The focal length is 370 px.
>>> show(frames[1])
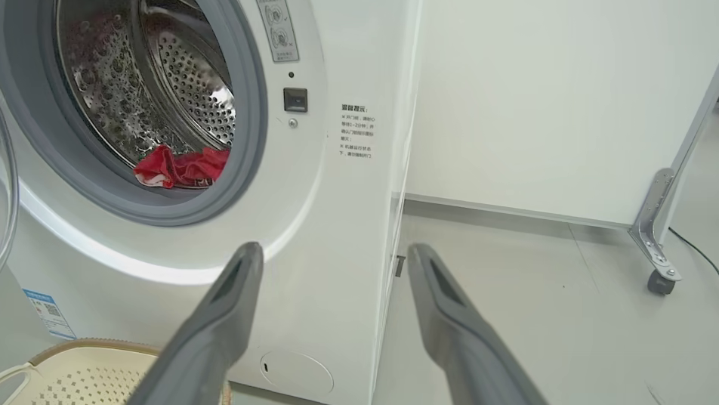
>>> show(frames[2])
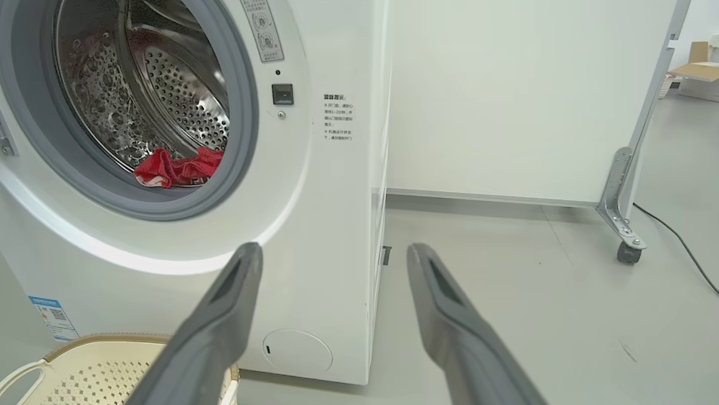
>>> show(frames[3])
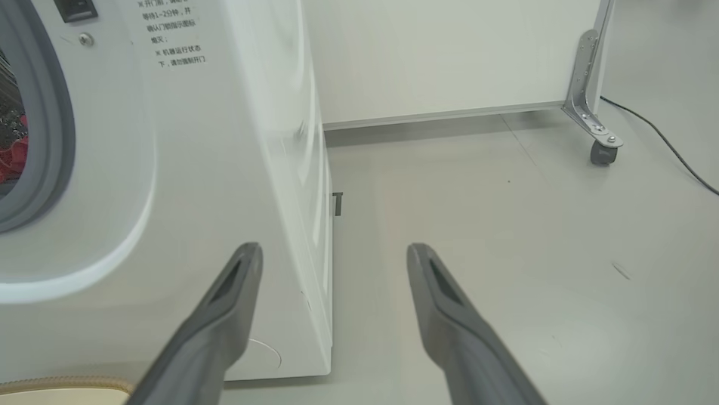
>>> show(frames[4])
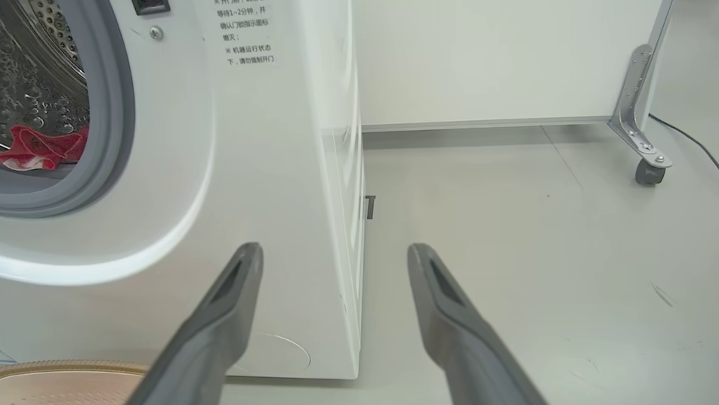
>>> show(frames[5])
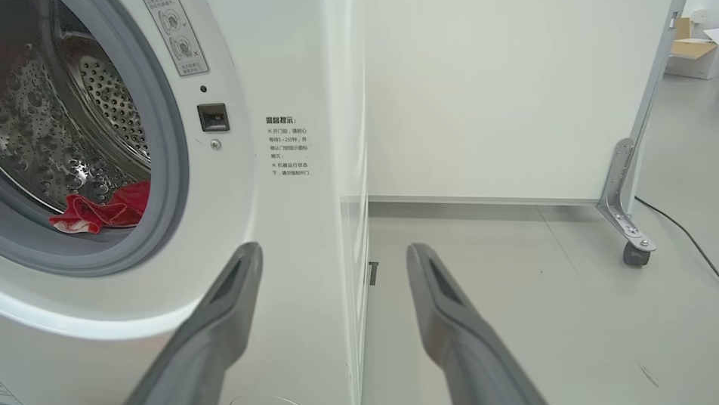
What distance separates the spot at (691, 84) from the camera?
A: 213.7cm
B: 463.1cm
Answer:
A
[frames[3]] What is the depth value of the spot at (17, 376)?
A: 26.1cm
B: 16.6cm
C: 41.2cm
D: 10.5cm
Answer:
C
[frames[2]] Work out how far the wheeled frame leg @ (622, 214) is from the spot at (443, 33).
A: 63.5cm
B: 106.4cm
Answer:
A
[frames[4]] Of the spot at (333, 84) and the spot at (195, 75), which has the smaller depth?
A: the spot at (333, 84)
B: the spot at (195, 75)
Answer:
B
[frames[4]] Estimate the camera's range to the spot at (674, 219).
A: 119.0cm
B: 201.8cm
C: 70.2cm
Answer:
C
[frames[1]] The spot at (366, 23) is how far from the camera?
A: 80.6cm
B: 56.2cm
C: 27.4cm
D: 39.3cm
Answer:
C
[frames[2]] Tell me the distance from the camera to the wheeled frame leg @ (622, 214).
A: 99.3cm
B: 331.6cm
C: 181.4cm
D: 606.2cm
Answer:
A
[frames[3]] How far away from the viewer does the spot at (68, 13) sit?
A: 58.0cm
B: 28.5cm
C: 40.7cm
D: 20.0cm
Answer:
D
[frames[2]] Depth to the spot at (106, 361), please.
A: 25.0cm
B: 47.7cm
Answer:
B
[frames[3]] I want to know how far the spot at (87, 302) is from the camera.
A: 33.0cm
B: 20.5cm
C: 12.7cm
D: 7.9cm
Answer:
A
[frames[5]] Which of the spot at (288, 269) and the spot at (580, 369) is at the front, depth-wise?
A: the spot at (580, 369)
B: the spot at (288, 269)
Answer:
B
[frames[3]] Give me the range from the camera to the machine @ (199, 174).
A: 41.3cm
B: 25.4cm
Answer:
B
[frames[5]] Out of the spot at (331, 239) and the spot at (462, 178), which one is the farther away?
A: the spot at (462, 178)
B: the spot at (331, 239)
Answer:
A
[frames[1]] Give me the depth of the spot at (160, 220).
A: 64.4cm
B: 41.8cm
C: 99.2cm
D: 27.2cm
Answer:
B
